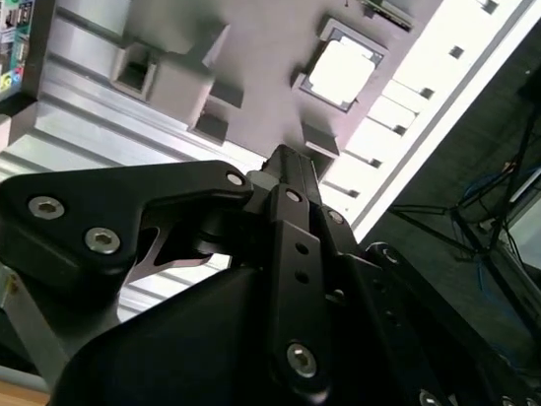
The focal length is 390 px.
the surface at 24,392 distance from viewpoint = 83.4 cm
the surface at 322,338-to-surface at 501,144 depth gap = 120.6 cm
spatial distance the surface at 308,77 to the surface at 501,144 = 120.5 cm
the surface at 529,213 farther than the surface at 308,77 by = 94.3 cm
